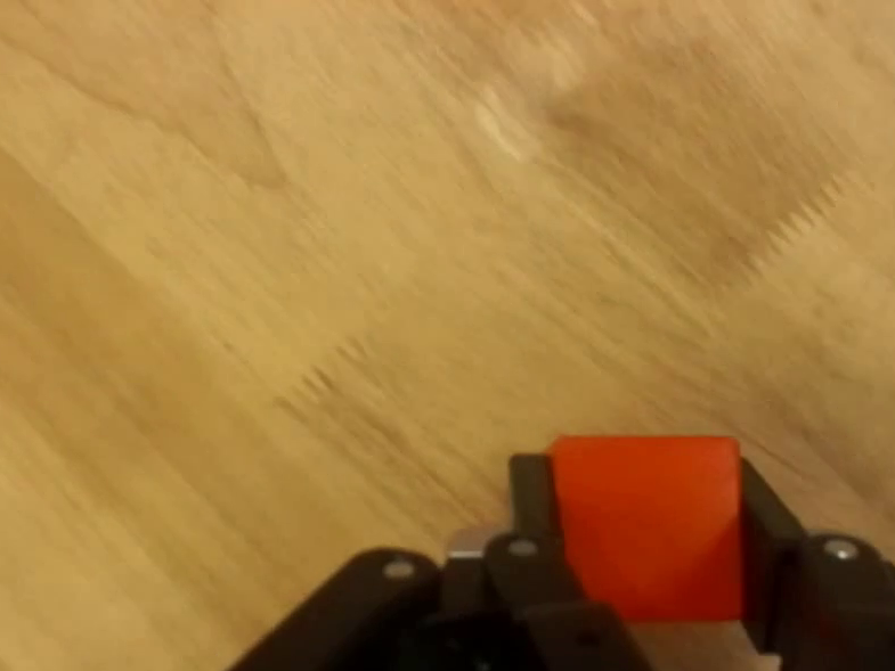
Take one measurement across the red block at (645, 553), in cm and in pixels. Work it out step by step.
True size ≈ 3.2 cm
Endpoints: (645, 438), (645, 622)
Apparent size = 622 - 438 = 184 px
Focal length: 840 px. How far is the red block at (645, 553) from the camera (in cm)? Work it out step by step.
Depth = focal length × true size / apparent size = 840 × 3.2 / 184 = 14.6 cm
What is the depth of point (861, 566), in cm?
12.1
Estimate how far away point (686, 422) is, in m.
0.182
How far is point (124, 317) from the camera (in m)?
0.180
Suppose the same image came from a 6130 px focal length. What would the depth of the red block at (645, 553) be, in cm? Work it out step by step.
Depth = focal length × true size / apparent size = 6130 × 3.2 / 184 = 106.6 cm
